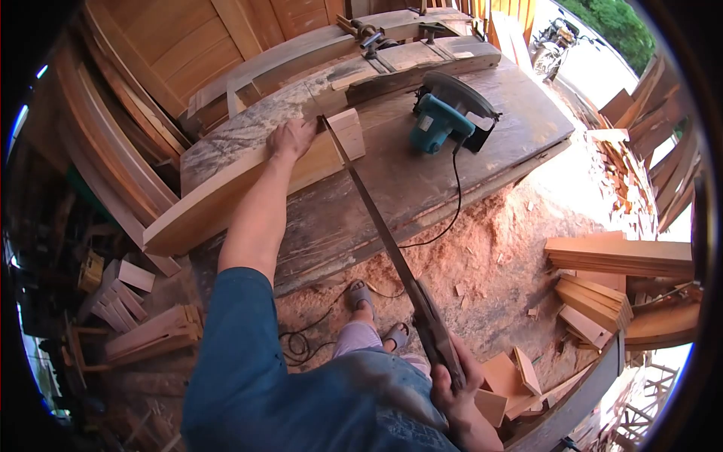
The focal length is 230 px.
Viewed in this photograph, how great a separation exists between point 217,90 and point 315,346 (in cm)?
173.2

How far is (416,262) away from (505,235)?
2.113 ft

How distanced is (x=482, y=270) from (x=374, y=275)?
26.66 inches

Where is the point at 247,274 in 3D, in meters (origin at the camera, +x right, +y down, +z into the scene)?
(-0.120, 0.050, 0.233)

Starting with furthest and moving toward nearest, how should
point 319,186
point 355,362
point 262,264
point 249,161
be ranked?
point 319,186 > point 249,161 > point 355,362 > point 262,264

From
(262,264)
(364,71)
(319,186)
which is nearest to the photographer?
(262,264)

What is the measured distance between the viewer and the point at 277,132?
42.2cm

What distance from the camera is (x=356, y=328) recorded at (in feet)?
2.40

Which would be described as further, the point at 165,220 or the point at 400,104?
the point at 400,104

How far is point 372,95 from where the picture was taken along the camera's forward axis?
64.0cm

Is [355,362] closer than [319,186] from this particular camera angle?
Yes

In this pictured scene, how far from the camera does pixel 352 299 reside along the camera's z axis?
51.40 inches

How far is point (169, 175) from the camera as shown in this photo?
4.386 feet

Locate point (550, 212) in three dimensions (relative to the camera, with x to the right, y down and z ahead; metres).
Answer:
(1.498, -0.134, 1.306)

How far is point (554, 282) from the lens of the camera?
117.3 cm

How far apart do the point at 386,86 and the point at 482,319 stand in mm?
1349

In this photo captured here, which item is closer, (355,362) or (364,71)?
(355,362)

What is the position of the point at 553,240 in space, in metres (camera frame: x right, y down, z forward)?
(1.416, 0.076, 1.202)

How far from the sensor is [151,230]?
18.77 inches

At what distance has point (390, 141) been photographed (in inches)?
24.82

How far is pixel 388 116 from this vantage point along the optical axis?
0.65m

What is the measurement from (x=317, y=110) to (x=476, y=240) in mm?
1140

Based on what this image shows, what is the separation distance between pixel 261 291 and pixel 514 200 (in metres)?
1.66
